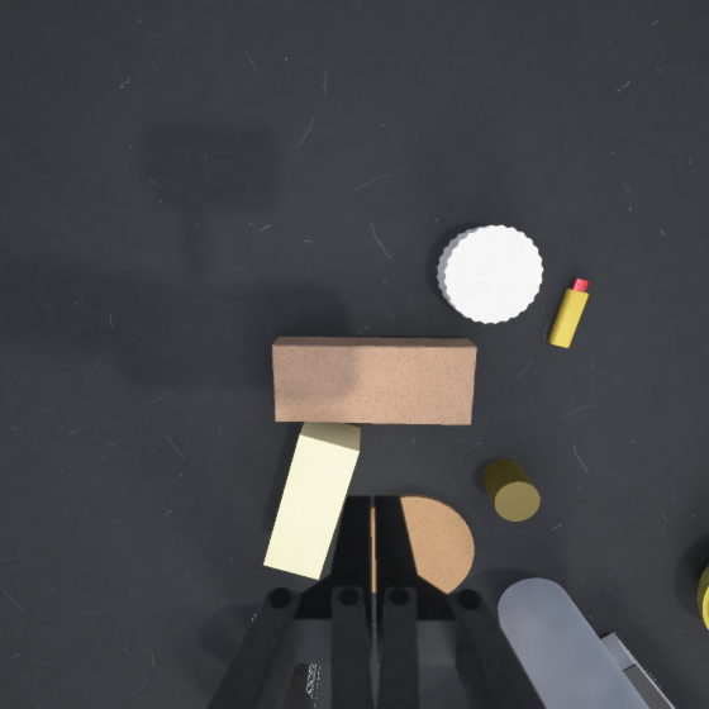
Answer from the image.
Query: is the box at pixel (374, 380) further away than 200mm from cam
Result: yes
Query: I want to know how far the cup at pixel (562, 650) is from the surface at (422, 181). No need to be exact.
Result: 291mm
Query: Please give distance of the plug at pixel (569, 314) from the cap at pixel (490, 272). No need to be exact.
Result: 66mm
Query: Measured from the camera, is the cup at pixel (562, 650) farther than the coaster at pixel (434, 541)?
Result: no
